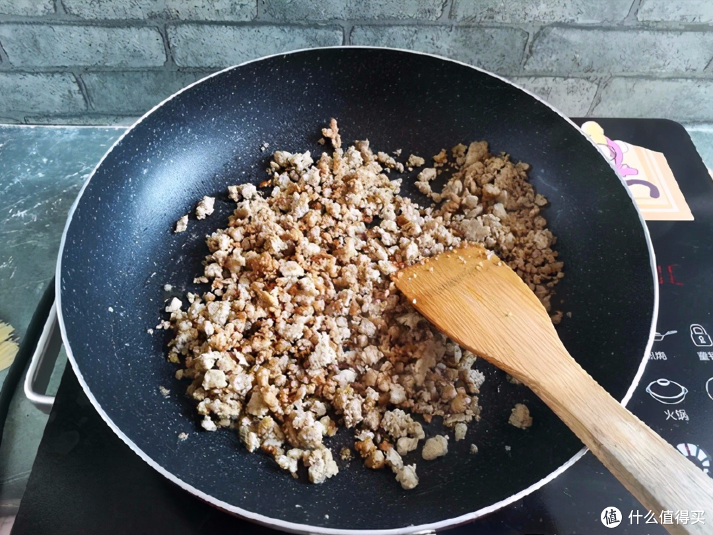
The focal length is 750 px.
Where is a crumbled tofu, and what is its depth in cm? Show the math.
Position in the image: (345, 305)
Opposite edges: (203, 423), (519, 162)
Size in pixels = sqrt((519 - 203)**2 + (423 - 162)**2) = 410 px
Physical size ~ 22.9 cm
Distance from the camera = focal length * physical size / size in pixels = 750 * 22.9 / 410 = 41.9 cm
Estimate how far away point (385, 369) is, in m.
0.399
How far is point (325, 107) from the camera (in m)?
0.495
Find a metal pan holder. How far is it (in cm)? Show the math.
Position in the image: (44, 363)
Opposite edges: (35, 406), (55, 302)
Size in pixels = sqrt((55 - 35)**2 + (406 - 302)**2) = 106 px
Physical size ~ 5.6 cm
Distance from the camera = focal length * physical size / size in pixels = 750 * 5.6 / 106 = 39.6 cm
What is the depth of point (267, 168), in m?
0.485
